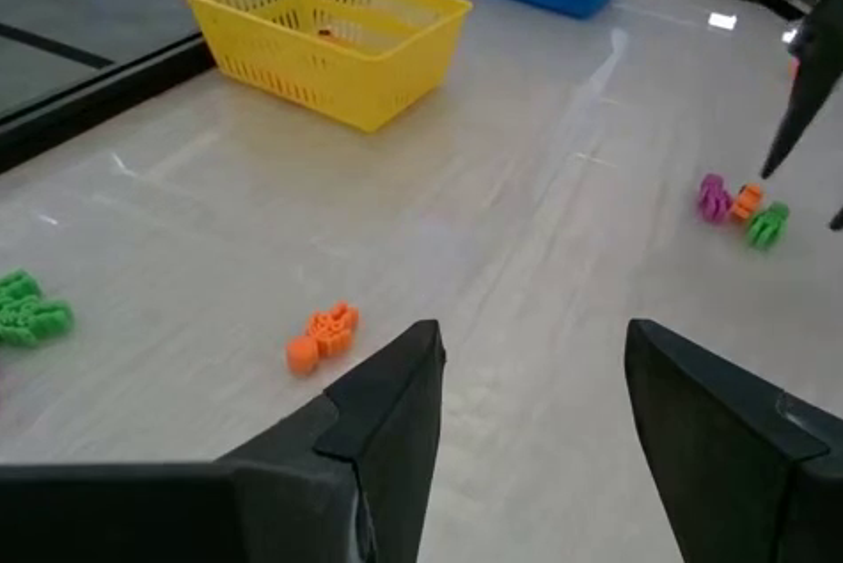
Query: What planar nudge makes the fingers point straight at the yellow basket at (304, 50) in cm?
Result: left by 11.5, up by 5.0
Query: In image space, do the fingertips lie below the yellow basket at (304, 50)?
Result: yes
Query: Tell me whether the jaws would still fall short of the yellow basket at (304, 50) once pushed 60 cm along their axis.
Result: no
